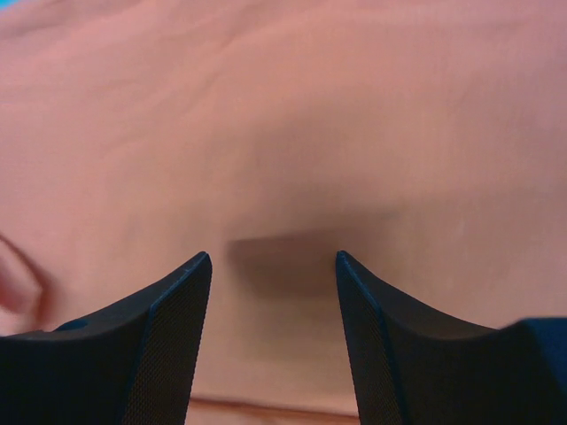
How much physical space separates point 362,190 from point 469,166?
0.041 meters

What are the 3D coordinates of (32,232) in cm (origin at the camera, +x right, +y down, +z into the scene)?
(-14.1, 1.0, 19.1)

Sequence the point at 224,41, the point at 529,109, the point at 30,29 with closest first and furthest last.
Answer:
the point at 529,109 < the point at 224,41 < the point at 30,29

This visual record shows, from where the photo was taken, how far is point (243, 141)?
15.3cm

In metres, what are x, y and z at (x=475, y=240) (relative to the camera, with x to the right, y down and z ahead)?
(0.076, 0.010, 0.138)

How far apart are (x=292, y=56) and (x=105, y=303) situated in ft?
0.519

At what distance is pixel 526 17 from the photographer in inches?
4.77

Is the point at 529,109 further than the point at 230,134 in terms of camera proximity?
No

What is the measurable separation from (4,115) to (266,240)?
0.508 feet

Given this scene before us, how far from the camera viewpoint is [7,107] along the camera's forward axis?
180mm

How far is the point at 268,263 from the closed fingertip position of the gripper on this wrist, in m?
0.012

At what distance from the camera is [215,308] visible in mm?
172

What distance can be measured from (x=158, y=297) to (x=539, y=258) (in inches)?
5.49

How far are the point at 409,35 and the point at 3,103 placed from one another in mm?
201

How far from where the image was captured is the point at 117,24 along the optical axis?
0.158 metres

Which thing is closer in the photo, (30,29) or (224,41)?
(224,41)

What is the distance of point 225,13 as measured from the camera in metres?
0.145

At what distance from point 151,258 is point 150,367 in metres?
0.099

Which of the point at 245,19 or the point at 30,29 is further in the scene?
the point at 30,29

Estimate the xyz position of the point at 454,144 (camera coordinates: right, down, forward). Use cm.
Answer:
(6.5, -2.7, 13.4)

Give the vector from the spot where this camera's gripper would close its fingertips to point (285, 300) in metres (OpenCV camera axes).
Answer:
(0.006, 0.021, 0.013)

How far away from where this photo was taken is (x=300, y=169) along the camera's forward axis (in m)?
0.150

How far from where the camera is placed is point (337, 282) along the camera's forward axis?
5.93 inches

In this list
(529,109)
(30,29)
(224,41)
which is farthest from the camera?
(30,29)

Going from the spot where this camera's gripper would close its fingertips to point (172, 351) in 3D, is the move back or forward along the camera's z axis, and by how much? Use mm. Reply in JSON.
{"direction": "back", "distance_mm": 50}

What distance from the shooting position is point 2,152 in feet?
0.611

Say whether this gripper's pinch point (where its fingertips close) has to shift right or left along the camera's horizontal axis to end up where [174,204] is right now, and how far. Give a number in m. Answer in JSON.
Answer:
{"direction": "left", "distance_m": 0.047}
